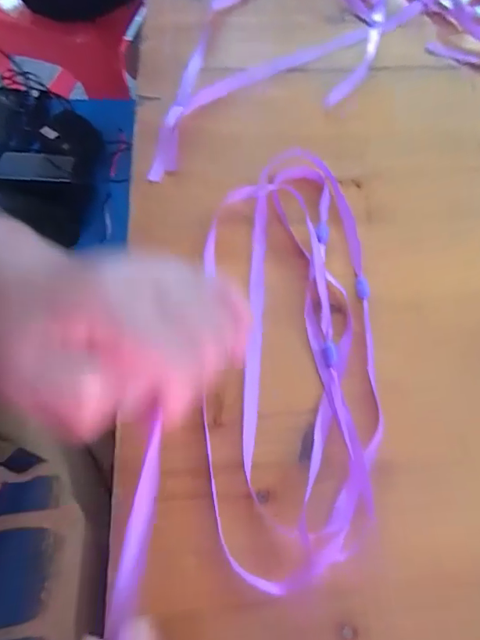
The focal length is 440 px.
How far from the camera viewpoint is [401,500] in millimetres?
246

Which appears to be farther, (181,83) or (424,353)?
(181,83)

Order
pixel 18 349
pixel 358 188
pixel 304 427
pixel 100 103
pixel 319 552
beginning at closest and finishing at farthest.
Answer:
pixel 18 349 < pixel 319 552 < pixel 304 427 < pixel 358 188 < pixel 100 103

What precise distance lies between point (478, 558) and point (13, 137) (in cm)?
92.4

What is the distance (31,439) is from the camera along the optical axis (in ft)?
0.94

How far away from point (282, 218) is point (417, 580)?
0.817 feet

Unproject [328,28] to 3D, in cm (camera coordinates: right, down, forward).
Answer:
(8.2, -26.0, 39.2)

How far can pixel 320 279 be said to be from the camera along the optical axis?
0.975ft

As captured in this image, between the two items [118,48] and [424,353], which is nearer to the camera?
[424,353]

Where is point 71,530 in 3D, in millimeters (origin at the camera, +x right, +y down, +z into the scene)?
(-101, 130, 277)

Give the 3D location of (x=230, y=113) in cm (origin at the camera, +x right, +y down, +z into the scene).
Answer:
(-0.5, -16.8, 36.5)

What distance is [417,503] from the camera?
244 millimetres

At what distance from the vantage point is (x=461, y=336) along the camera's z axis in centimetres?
28.3

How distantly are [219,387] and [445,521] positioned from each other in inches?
6.17

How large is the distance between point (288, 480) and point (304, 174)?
22.0 cm

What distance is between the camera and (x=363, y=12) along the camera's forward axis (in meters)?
0.40

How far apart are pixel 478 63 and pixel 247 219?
0.835 feet

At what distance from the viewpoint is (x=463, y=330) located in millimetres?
285

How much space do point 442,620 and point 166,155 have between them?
0.36 m

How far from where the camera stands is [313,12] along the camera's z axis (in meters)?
0.40

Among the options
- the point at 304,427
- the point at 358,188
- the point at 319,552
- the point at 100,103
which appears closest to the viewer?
the point at 319,552

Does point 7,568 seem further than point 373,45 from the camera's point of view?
No

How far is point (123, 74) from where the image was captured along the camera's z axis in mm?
925
